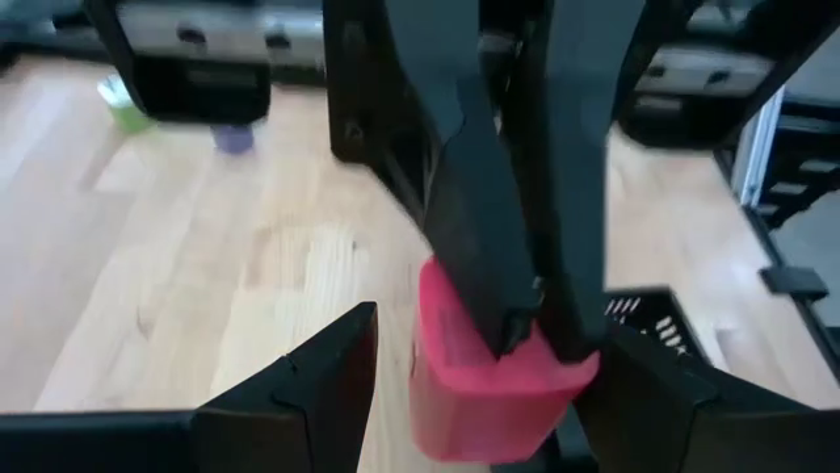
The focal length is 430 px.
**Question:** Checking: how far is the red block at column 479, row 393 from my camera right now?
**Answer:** 2.9 inches.

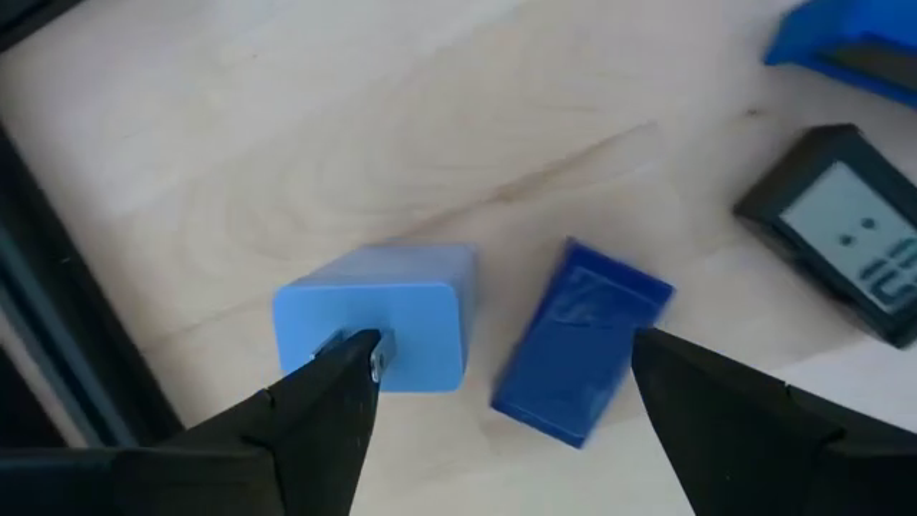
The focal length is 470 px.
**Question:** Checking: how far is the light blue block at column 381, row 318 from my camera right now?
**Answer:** 4.2 inches.

